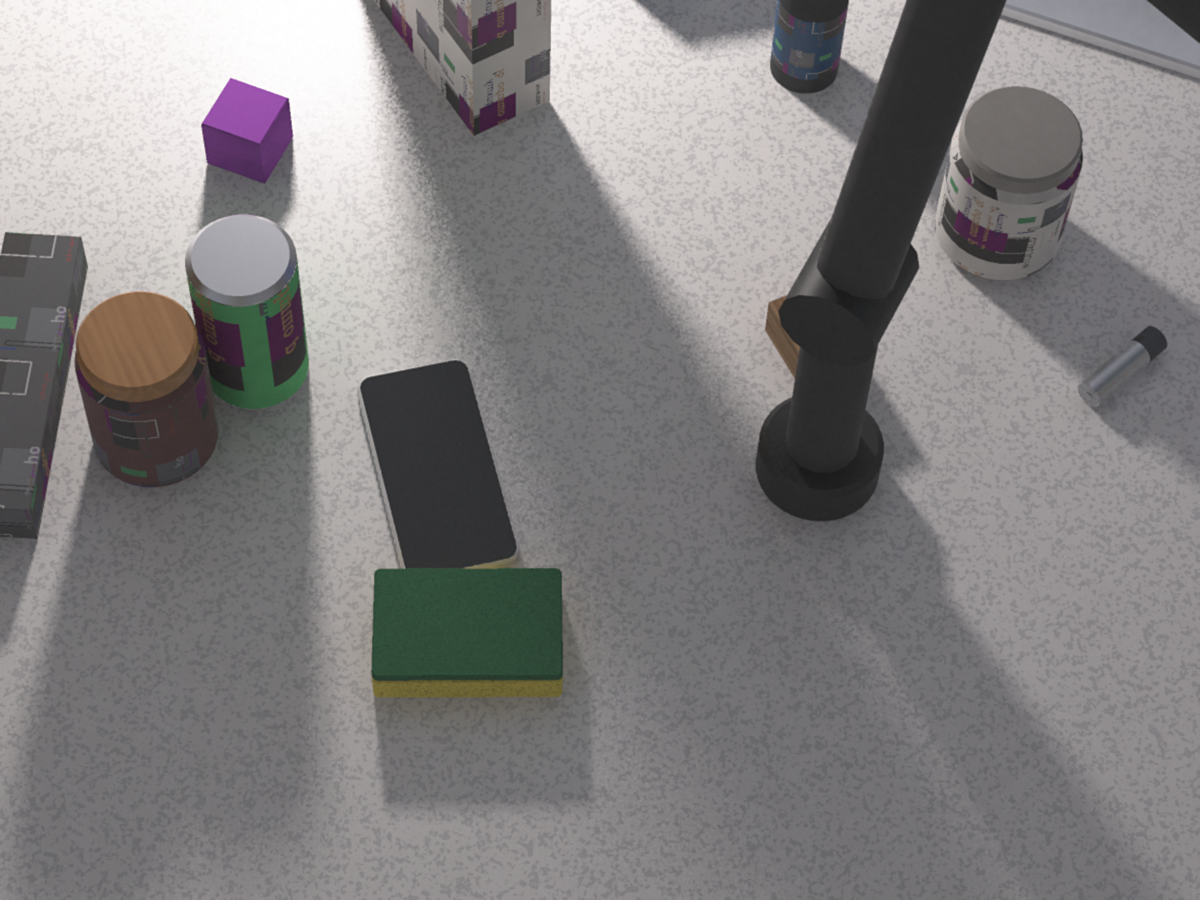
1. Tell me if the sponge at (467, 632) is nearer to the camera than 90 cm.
no
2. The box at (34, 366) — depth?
Maybe 171 cm.
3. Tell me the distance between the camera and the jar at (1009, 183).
The camera is 172 cm from the jar at (1009, 183).
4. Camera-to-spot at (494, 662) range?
Roughly 162 cm from the viewpoint.
